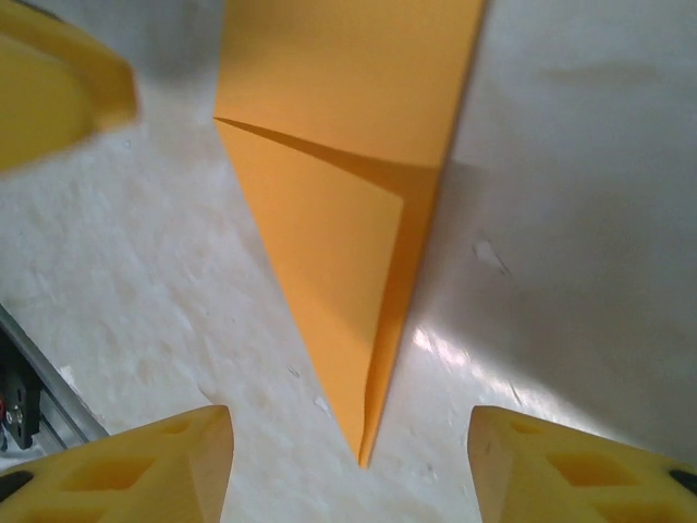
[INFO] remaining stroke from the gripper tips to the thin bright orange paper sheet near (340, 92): 72 mm
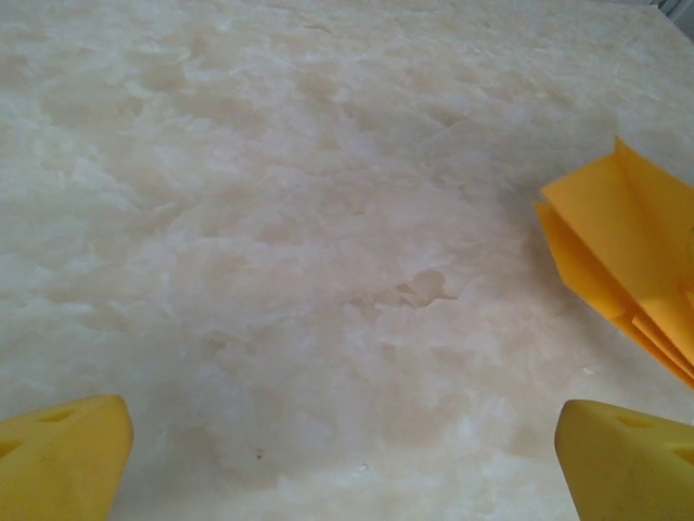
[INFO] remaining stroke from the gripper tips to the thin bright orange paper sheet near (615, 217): 194 mm
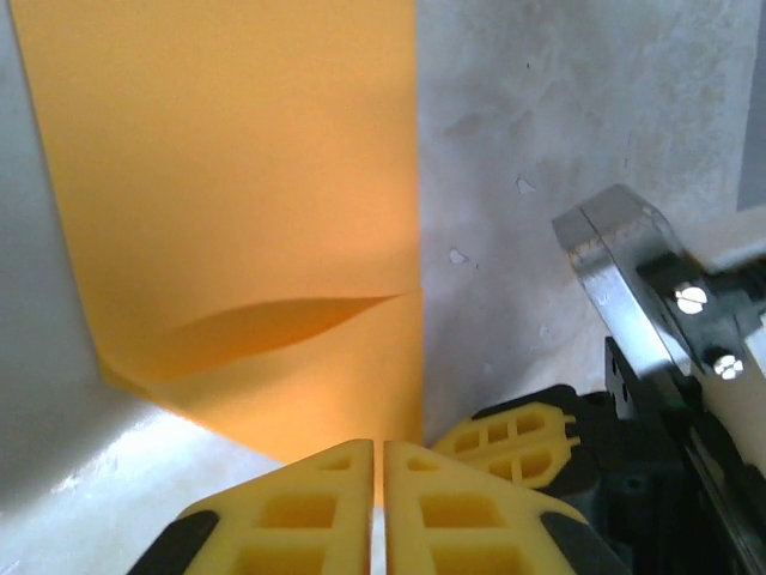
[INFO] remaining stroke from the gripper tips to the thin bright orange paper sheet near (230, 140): 44 mm
